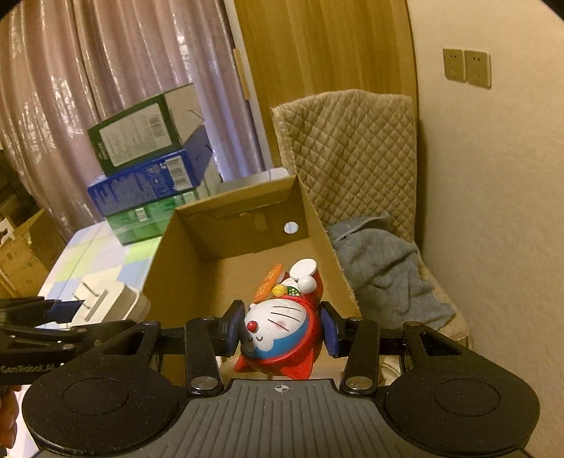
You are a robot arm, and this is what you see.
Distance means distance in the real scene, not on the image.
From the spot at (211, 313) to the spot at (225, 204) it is 174 millimetres.
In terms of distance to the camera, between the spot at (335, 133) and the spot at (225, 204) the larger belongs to the spot at (335, 133).
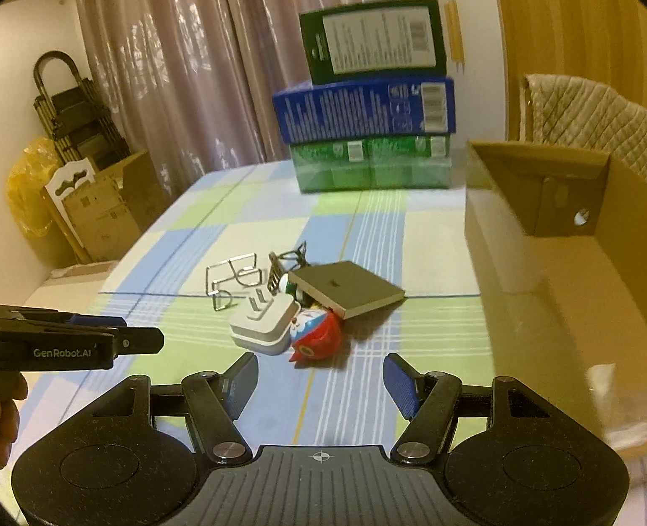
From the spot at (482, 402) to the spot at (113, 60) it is 2136 millimetres.
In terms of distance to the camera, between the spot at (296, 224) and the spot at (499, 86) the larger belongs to the spot at (499, 86).
